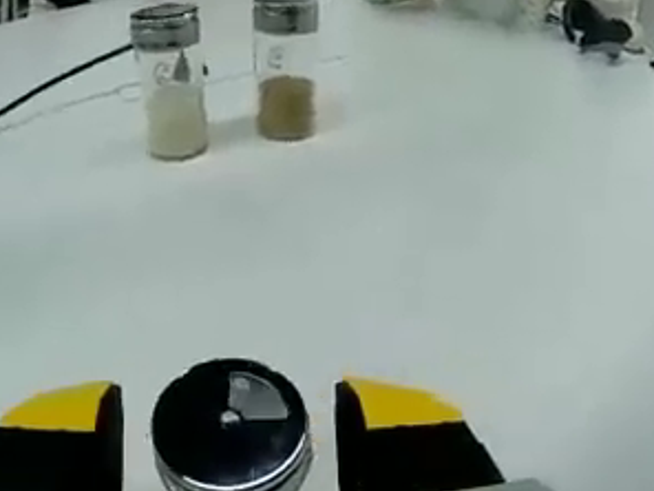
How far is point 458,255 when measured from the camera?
12.00 inches

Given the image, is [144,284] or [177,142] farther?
[177,142]

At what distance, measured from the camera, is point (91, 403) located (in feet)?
0.290

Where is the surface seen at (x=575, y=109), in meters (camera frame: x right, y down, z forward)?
(0.323, -0.155, 0.512)

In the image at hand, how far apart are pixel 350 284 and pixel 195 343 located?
3.83 inches

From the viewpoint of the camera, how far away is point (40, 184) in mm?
329

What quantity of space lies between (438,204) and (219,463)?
0.280 meters

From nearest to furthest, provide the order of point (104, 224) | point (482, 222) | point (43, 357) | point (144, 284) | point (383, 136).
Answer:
point (43, 357)
point (144, 284)
point (104, 224)
point (482, 222)
point (383, 136)

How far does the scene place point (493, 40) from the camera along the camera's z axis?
27.61 inches

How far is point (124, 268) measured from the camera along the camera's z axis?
0.891 ft

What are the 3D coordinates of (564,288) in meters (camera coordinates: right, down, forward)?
(0.162, 0.033, 0.285)

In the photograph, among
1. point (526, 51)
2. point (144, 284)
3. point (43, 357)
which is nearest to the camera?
point (43, 357)

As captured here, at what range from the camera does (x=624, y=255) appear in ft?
1.025

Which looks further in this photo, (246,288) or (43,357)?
(246,288)

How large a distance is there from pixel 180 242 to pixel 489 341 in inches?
7.98

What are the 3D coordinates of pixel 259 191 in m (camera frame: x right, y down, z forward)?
(-0.050, -0.040, 0.343)

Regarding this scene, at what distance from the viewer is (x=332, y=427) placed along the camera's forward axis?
0.210 metres

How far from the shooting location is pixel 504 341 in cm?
25.3

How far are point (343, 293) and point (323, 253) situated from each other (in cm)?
3.5

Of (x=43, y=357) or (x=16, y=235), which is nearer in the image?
(x=43, y=357)

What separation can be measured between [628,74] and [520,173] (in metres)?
0.517

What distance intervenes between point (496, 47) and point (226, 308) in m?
0.636

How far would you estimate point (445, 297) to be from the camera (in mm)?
277
